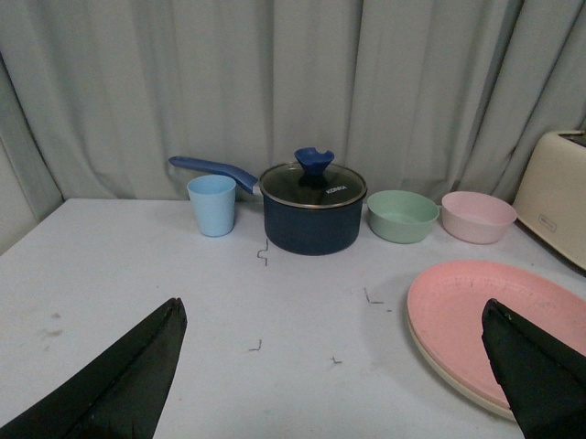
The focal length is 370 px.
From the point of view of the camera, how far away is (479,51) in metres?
0.533

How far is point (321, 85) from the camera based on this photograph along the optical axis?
564 mm

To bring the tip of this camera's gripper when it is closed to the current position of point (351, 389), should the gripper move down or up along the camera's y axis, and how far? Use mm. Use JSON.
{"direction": "down", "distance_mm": 143}

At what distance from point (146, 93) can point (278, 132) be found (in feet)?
0.708

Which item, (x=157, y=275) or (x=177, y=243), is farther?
(x=177, y=243)

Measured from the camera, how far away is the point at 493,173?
25.86 inches

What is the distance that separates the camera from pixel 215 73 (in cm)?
55.4

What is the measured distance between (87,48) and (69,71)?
0.052 meters

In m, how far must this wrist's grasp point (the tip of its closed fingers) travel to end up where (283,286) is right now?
0.405

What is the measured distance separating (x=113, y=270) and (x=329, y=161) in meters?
0.352

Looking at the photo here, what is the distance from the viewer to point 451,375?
13.58 inches

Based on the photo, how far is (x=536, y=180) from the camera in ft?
2.003

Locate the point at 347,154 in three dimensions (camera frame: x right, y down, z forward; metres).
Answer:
(0.095, -0.122, 0.631)

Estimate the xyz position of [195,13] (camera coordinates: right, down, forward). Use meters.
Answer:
(-0.136, -0.296, 0.507)

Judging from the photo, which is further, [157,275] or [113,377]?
[157,275]

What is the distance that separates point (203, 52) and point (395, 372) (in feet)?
1.633

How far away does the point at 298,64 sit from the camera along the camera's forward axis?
1.787ft

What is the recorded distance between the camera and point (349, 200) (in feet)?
1.708

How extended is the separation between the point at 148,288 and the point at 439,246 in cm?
44.9

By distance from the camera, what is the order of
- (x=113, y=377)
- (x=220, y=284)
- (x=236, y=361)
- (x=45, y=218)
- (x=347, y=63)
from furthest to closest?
(x=45, y=218) > (x=347, y=63) > (x=220, y=284) > (x=236, y=361) > (x=113, y=377)

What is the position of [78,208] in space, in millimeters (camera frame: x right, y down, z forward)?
(-413, -33, 700)

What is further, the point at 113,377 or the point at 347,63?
the point at 347,63

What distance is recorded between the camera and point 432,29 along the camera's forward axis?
52.5 cm

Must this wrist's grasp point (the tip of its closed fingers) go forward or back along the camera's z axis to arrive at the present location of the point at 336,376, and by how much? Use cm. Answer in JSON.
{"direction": "forward", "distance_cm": 27.5}

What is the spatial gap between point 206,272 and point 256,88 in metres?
0.294

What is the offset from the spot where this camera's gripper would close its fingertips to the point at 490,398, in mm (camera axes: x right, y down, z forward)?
(166, 132, 218)

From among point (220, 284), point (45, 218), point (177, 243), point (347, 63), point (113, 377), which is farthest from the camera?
point (45, 218)
